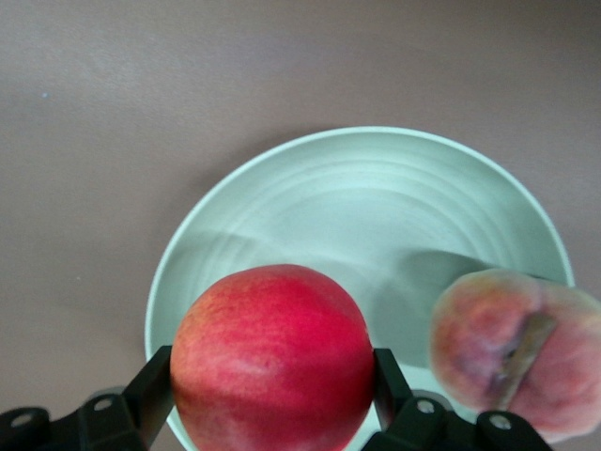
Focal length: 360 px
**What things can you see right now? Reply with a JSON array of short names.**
["red fruit", "peach-like fruit", "mint green plate", "black gripper fingers", "brownish-grey surface"]

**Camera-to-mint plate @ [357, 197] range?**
The mint plate @ [357, 197] sits 20.1 centimetres from the camera.

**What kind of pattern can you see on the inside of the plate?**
It has faint, curved concentric rings.

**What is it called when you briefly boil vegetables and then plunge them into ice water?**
Blanching

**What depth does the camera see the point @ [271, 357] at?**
The point @ [271, 357] has a depth from the camera of 11.8 centimetres.

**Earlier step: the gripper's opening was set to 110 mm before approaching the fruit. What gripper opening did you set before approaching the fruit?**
110 mm

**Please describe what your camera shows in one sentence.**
A round red fruit sits between my black gripper fingers over a pale mint green plate, with a fuzzy peach-like fruit to the right, all on a plain brownish-grey surface.

